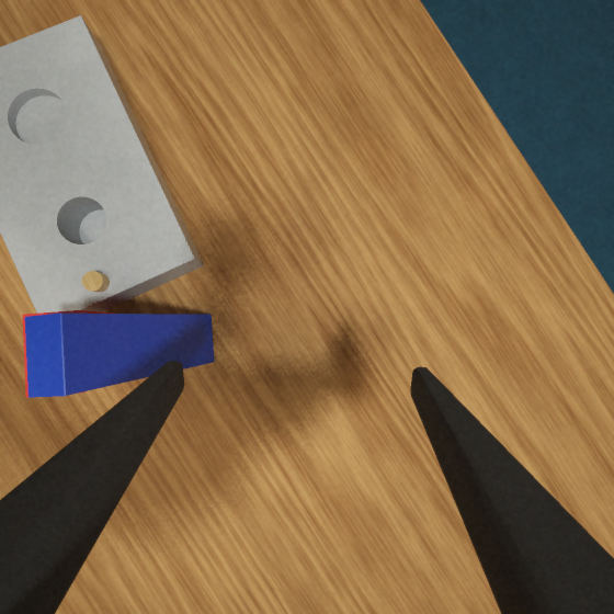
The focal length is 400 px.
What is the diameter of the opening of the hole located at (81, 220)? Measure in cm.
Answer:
Approx. 3.7 cm.
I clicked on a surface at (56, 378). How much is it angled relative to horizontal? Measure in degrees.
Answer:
Approx. 19 degrees.
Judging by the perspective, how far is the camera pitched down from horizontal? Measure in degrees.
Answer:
Approx. 86 degrees.
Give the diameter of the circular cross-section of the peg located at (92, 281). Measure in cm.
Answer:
Approx. 1.5 cm.
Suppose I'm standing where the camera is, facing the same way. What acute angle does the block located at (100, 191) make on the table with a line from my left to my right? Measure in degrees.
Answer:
Approx. 65 degrees.
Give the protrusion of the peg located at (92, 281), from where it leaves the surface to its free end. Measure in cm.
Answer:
Approx. 1.1 cm.
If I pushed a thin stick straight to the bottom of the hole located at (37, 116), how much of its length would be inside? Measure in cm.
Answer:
Approx. 1.0 cm.
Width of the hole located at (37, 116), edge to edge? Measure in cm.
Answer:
Approx. 4.5 cm.
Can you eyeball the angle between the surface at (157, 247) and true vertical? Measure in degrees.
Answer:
Approx. 90 degrees.
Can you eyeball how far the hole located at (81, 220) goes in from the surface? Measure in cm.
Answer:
Approx. 3.4 cm.
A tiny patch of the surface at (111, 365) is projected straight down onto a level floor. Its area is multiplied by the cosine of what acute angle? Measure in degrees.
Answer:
Approx. 71 degrees.
